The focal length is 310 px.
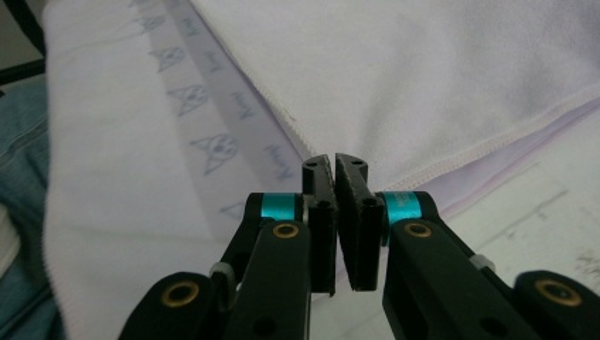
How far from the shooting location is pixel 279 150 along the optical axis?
0.184 meters

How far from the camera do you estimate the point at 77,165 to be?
184mm

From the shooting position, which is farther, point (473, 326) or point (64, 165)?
point (64, 165)

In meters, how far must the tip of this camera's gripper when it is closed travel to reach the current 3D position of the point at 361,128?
0.084

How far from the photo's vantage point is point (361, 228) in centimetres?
8.1

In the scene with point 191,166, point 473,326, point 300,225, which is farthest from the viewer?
point 191,166

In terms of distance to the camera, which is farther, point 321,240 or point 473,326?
point 321,240

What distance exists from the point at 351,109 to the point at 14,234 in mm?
311

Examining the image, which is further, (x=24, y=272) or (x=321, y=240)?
(x=24, y=272)

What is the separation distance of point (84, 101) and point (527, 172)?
286 mm

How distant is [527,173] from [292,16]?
0.198 meters

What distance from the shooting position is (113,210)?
167mm

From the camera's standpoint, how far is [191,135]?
0.193m

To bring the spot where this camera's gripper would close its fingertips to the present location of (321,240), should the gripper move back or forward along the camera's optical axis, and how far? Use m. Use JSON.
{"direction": "back", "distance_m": 0.029}

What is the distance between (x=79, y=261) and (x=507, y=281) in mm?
205

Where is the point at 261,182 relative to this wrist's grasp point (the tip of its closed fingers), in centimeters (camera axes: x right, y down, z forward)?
(-3.0, 0.0, 6.1)

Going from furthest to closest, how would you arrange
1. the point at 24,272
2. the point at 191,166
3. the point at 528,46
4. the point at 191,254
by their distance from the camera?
the point at 24,272 → the point at 528,46 → the point at 191,166 → the point at 191,254

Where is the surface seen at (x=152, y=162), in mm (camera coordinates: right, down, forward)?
(-88, -4, 183)

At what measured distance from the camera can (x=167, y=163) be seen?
182 millimetres

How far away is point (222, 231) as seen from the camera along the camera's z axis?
0.158 metres

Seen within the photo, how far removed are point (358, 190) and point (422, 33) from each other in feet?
0.626

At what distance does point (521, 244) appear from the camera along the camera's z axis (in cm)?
14.9

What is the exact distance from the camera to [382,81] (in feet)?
0.667

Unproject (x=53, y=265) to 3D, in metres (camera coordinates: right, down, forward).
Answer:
(-0.122, 0.048, 0.151)

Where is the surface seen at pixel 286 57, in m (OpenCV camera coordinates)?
(-0.009, -0.081, 0.223)

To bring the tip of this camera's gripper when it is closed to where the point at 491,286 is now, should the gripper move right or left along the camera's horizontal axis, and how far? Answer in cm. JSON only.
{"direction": "right", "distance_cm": 2.5}

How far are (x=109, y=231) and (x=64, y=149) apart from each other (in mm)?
73
